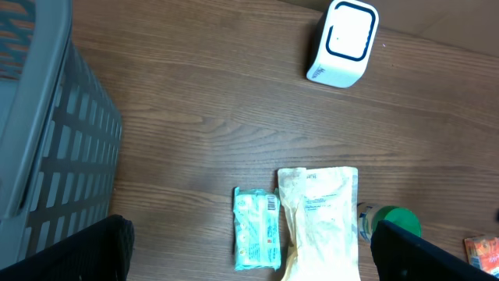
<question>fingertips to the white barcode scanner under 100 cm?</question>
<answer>Yes</answer>
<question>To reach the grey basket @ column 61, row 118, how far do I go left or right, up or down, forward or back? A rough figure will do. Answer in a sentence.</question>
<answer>My fingers reach the grey basket once I move 14 cm to the left, 1 cm up and 10 cm forward.</answer>
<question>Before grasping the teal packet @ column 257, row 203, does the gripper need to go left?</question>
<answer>No</answer>
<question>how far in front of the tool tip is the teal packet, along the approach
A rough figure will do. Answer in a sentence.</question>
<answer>The forward distance from the fingertips along the tool axis to the teal packet is 25 cm.</answer>
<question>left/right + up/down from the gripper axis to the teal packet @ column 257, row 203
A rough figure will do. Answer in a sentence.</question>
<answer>The gripper should go 1 cm to the right and 19 cm down.</answer>
